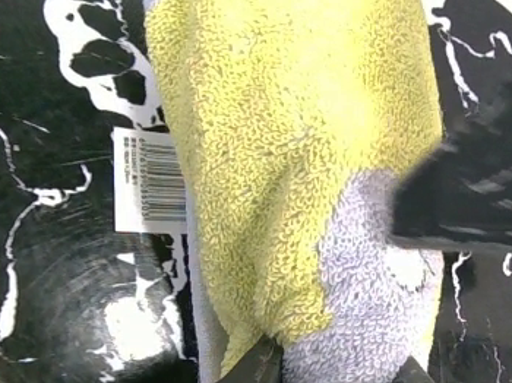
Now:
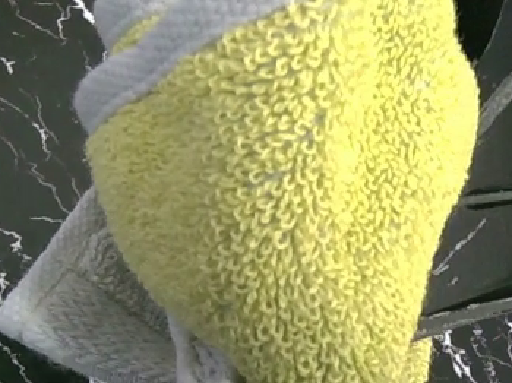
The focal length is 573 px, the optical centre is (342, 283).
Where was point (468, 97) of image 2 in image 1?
moved
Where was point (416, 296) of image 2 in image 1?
moved
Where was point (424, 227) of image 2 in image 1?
moved
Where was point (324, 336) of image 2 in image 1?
moved
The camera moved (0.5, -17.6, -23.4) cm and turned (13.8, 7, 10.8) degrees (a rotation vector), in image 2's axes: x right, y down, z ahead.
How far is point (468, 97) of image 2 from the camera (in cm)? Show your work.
Match in image 1: it moved, so can't triangulate
Estimated depth ≈ 8.8 cm
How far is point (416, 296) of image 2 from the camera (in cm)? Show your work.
Match in image 1: it moved, so can't triangulate
Estimated depth ≈ 8.6 cm
